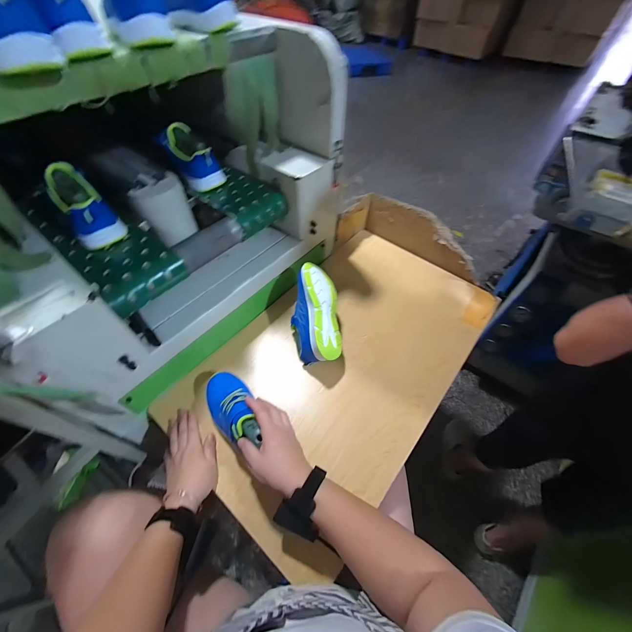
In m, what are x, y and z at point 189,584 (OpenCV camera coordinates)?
(-0.187, 0.397, 0.414)

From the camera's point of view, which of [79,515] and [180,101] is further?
[180,101]

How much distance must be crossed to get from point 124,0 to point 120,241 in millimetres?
346

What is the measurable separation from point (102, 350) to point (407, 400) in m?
0.588

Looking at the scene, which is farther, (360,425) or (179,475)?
(360,425)

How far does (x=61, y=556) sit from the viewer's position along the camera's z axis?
16.09 inches

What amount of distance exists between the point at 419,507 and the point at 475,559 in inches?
9.12

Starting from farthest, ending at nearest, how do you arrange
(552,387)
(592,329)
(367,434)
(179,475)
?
(552,387) > (367,434) > (179,475) > (592,329)

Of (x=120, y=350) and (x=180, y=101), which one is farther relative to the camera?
(x=180, y=101)

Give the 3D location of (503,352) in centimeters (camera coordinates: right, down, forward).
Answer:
(75.2, 14.6, 112.0)

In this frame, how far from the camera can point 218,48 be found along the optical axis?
0.471m

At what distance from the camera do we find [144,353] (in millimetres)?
514

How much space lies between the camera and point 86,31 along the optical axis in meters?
0.349

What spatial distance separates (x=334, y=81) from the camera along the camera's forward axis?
20.67 inches

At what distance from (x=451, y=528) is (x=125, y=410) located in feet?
4.099

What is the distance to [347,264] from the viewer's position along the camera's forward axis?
85.7 centimetres

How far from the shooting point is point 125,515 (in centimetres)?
44.3

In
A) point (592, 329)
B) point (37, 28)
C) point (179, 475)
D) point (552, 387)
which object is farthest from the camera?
point (552, 387)

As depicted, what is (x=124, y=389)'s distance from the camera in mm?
517

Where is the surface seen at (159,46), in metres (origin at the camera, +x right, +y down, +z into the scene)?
(-0.228, -0.393, 0.408)

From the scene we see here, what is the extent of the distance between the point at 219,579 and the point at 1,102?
74.6 centimetres

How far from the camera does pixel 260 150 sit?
2.118 feet

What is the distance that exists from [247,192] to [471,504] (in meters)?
1.362
